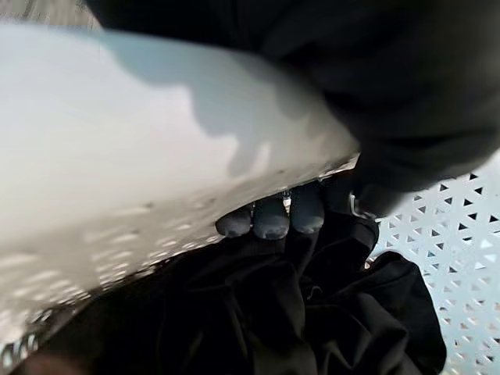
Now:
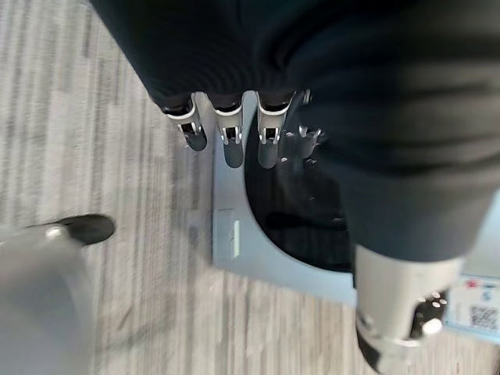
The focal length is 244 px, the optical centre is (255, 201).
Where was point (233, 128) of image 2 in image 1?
moved
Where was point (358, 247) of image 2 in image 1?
on the gripper
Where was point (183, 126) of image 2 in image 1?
moved
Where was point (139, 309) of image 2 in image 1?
out of view
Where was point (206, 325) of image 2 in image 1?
out of view
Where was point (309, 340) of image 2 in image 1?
out of view
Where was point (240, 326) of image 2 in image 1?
out of view
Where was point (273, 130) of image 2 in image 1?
moved
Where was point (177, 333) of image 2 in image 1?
out of view
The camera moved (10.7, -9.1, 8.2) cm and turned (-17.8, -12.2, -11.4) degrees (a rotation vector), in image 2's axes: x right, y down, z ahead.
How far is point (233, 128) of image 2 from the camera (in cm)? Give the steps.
Same point in image 1: it moved, so can't triangulate
Estimated depth: about 15.5 cm
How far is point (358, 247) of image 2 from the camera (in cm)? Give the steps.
Same point in image 1: it moves with the camera, so can't triangulate
Estimated depth: about 7.3 cm
